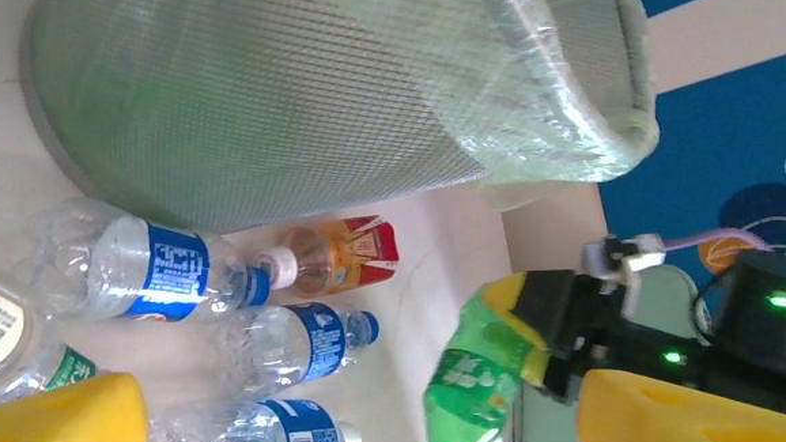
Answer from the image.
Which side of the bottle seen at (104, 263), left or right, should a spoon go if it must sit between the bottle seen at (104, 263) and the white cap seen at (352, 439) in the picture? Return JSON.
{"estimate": "right"}
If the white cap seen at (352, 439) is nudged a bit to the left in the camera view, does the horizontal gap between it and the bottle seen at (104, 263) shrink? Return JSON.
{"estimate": "yes"}
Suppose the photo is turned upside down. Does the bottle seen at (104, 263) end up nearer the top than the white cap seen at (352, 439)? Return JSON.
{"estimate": "no"}
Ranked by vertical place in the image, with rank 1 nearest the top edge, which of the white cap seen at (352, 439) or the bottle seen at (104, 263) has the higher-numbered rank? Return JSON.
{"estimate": "the white cap"}
